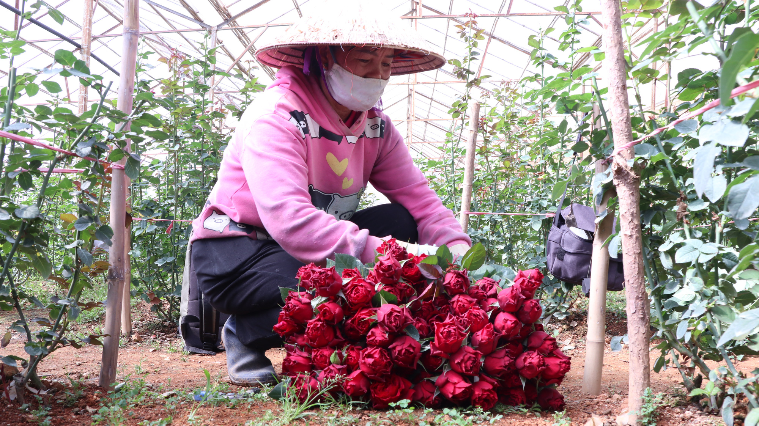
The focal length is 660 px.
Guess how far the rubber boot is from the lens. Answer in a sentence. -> Along the camera's viewing axis, the rubber boot is 5.1 feet out.
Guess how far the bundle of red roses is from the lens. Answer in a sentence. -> Along the camera's viewing axis, the bundle of red roses is 4.1 feet out.
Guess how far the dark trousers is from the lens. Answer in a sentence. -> Along the camera's viewing axis, the dark trousers is 5.0 feet out.
